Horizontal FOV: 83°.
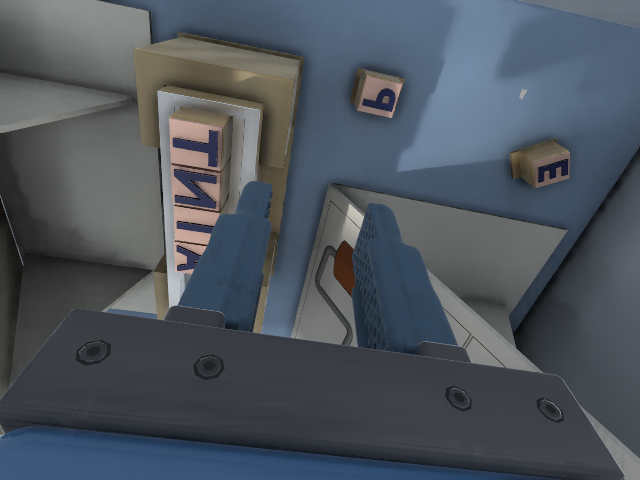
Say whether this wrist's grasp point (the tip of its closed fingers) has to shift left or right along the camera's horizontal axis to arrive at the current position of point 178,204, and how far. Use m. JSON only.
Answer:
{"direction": "left", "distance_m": 0.062}

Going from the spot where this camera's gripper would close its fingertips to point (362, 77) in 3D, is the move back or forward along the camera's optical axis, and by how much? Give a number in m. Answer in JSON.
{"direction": "forward", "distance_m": 0.061}

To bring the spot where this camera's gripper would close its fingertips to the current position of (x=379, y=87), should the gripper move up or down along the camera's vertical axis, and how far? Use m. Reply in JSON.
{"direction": "up", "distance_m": 0.079}

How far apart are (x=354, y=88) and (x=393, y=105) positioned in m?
0.031

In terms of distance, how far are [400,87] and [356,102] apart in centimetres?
2.8

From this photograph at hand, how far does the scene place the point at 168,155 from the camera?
0.557 feet

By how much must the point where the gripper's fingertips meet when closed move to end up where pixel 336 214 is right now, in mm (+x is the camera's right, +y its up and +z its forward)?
(14, 10, 103)

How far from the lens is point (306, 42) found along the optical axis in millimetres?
215

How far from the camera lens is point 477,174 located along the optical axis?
10.31 inches

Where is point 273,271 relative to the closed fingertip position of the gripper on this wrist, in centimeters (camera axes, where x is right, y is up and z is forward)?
(-3.7, -3.4, 15.1)

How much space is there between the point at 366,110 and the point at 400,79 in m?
0.033

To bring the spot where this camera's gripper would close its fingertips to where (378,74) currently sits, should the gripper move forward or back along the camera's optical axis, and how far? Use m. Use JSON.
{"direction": "forward", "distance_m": 0.063}

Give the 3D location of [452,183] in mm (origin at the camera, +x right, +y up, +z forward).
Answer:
(97, 41, 266)

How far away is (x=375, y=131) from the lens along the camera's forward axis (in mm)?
244

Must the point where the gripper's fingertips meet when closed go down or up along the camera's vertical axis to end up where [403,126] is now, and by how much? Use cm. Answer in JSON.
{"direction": "up", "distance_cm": 6.8}

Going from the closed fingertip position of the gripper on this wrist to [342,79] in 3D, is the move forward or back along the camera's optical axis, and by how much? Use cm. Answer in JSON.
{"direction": "forward", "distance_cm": 7.3}

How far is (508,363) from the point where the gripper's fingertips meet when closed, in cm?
10.5

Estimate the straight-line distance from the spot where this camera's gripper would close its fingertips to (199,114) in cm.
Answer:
6.7

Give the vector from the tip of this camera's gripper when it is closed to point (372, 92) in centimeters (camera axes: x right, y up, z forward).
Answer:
(3.2, 7.7, 5.4)

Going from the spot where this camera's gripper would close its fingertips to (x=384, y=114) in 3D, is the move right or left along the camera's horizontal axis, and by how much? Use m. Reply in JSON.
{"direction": "right", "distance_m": 0.040}
